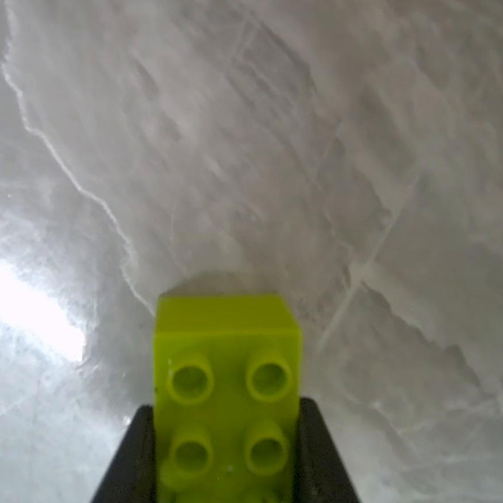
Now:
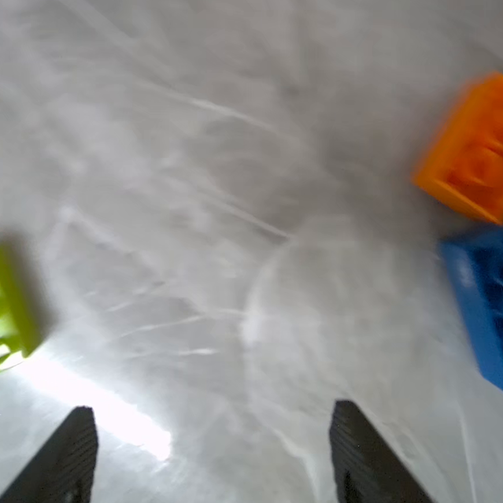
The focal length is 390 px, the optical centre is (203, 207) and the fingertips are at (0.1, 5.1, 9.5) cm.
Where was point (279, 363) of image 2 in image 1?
out of view
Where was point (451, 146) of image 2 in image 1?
out of view
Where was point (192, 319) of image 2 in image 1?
out of view
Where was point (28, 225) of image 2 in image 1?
[293, 289]
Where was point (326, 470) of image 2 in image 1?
out of view
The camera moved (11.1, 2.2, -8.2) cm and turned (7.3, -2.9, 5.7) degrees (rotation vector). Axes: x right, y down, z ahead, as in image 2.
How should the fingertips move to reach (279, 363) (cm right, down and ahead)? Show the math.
In image 1: out of view, so can't triangulate
Depth: about 18.5 cm
Right of the camera: about 3.6 cm
Down from the camera: about 6.9 cm
Offset = (right, down, depth) - fingertips = (3.6, 6.9, 18.5) - (0.1, 5.1, 9.5) = (3.5, 1.8, 9.0) cm
If I closed now, would that point be between the fingertips? no
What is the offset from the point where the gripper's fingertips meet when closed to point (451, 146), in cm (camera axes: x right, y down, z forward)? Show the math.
In image 1: out of view, so can't triangulate
Depth: about 16.4 cm
Right of the camera: about 10.4 cm
Down from the camera: about -2.4 cm
Offset = (right, down, depth) - fingertips = (10.4, -2.4, 16.4) - (0.1, 5.1, 9.5) = (10.3, -7.5, 6.9) cm
If I closed now, would that point be between the fingertips? no
